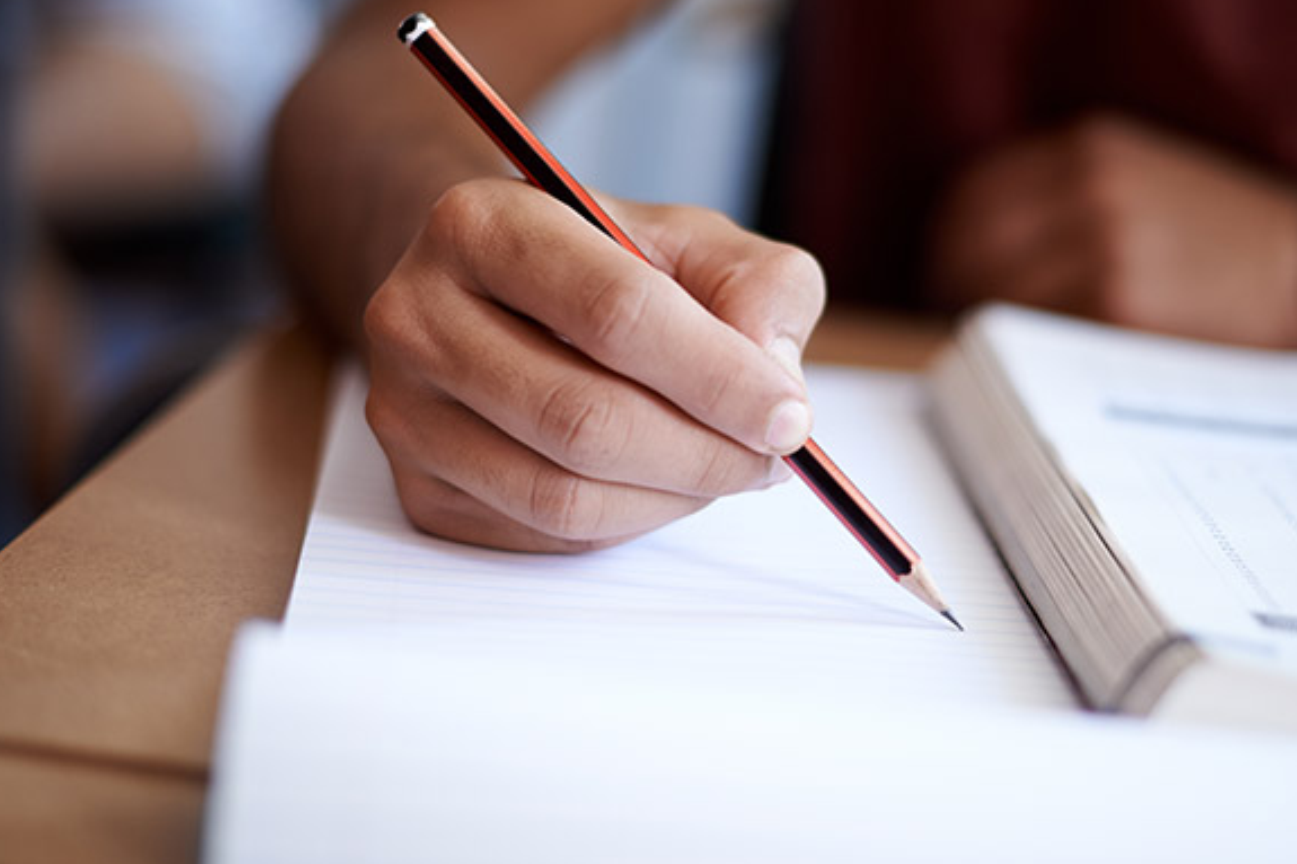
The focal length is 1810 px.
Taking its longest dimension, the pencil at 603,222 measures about 17.3 cm.
